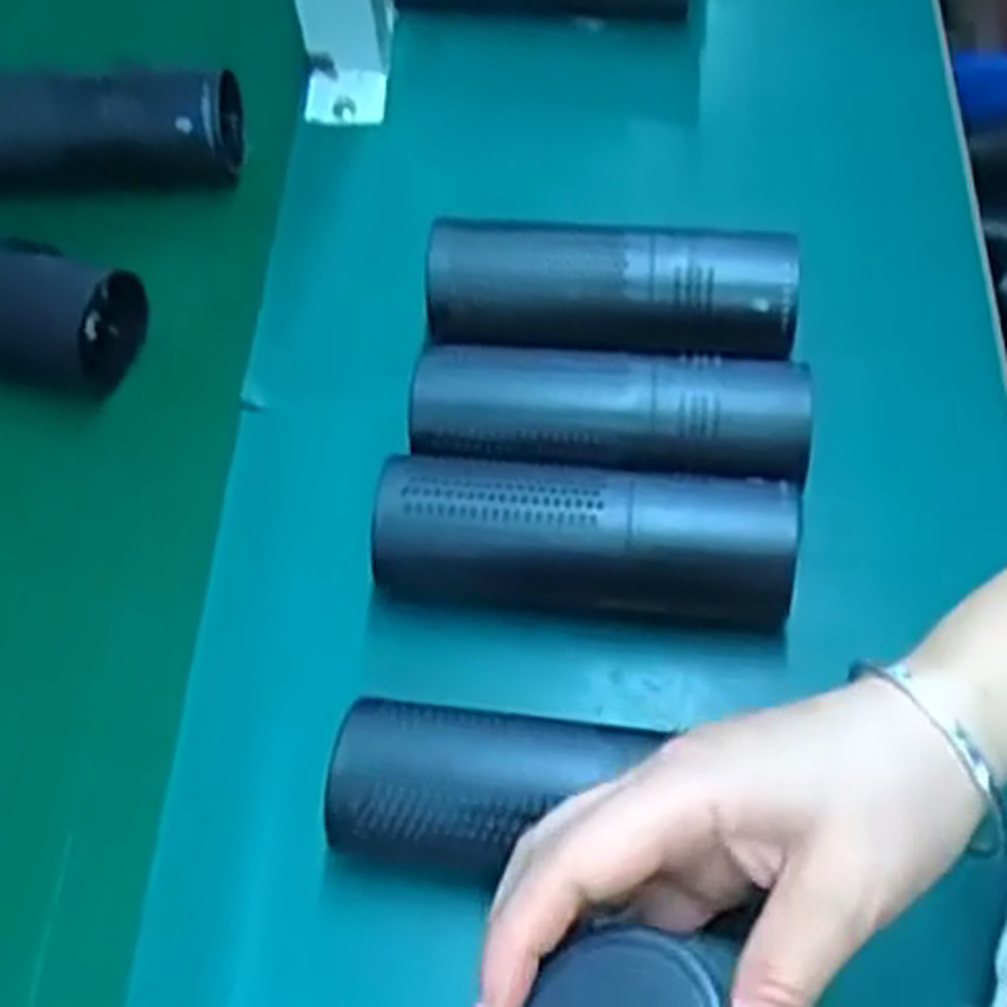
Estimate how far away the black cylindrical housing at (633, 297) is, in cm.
61.3
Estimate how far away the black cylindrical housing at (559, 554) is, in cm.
54.4
